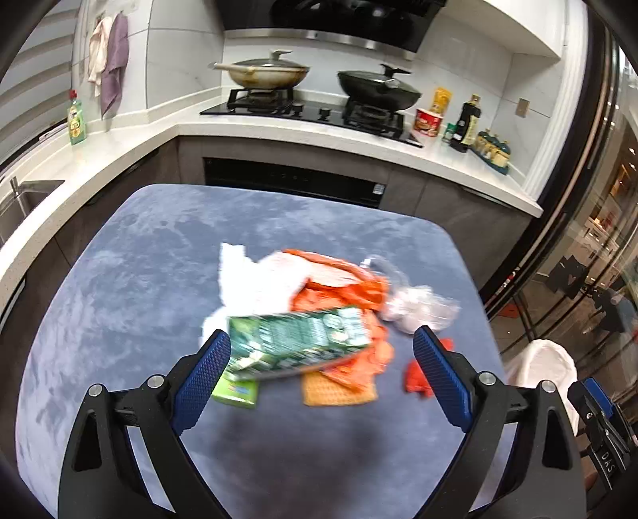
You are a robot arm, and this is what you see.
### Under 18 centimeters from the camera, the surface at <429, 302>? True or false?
False

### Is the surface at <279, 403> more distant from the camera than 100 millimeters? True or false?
True

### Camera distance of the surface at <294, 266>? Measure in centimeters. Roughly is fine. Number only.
24

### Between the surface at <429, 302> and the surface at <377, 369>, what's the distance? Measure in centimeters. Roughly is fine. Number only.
9

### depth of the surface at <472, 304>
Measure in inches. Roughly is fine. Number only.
13

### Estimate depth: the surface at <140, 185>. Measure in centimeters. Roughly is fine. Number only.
52

